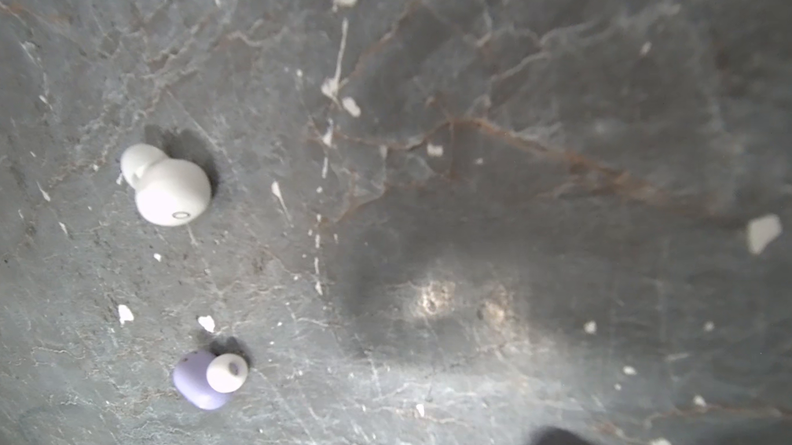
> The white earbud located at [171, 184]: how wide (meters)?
Approx. 0.02 meters.
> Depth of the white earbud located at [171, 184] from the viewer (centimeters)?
Approx. 10 centimeters.
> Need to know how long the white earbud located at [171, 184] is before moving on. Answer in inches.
Approx. 1 inch.
